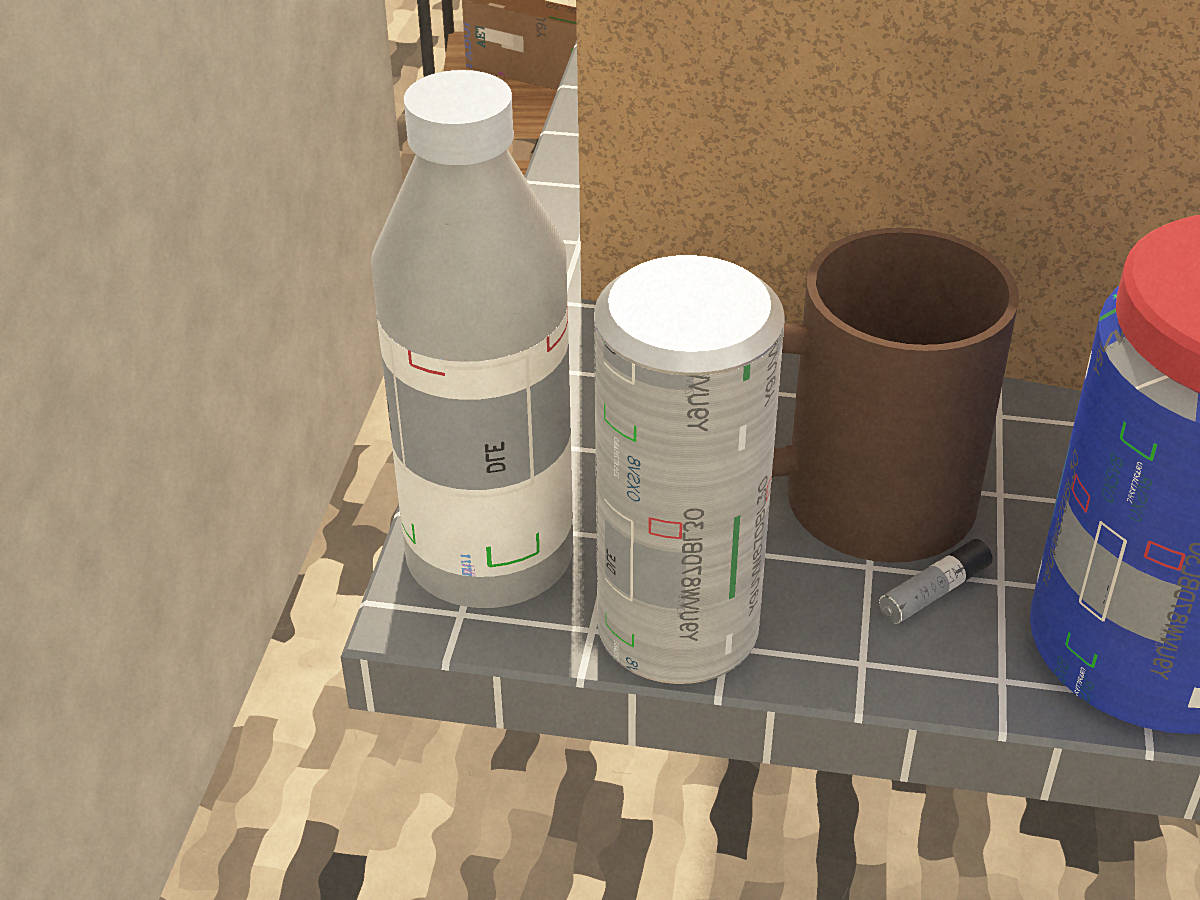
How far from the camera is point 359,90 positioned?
1620mm

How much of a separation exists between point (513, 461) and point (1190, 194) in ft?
0.839

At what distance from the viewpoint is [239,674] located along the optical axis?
4.775ft

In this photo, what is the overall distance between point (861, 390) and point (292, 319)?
1.034 metres

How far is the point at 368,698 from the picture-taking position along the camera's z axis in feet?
1.829

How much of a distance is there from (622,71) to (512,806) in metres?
0.891

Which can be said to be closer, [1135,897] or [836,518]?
[836,518]

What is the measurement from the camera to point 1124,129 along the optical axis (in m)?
0.570

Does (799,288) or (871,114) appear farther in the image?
(799,288)

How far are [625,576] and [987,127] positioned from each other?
8.41 inches

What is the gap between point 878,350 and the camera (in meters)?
0.517

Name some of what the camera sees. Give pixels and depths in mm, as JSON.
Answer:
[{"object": "can", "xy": [684, 463], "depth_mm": 466}, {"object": "mug", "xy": [896, 403], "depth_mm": 528}]

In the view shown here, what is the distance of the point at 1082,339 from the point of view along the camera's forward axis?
2.061 ft

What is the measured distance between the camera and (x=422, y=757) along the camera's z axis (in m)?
1.427

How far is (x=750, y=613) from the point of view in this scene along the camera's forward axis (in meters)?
0.523

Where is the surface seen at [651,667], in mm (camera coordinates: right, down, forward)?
(16, 69, 526)

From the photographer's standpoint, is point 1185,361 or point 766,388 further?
point 766,388

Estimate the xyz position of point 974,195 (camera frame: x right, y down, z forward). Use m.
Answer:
(0.135, -0.092, 0.604)
